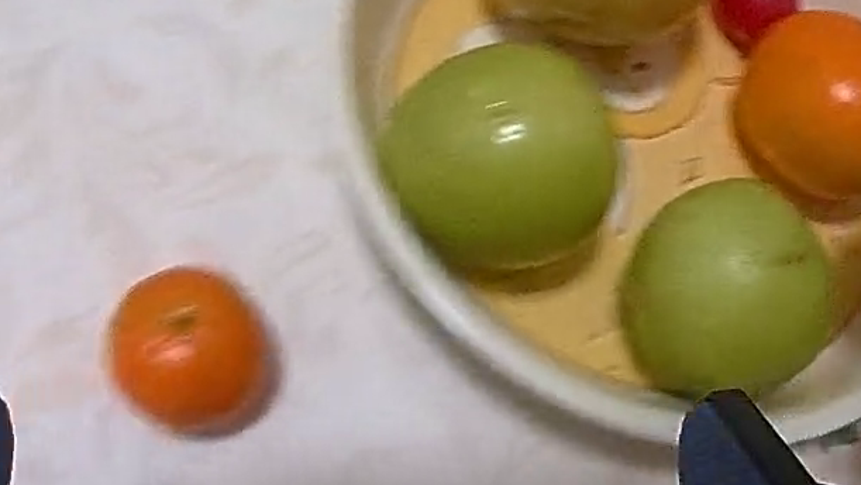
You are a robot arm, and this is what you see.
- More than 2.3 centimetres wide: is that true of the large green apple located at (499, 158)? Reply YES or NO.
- YES.
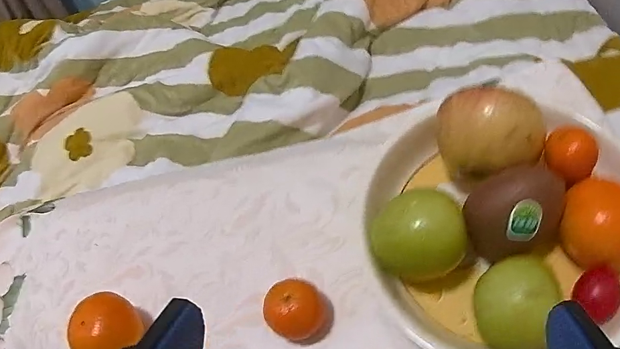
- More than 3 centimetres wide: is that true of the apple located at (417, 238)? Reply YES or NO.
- YES.
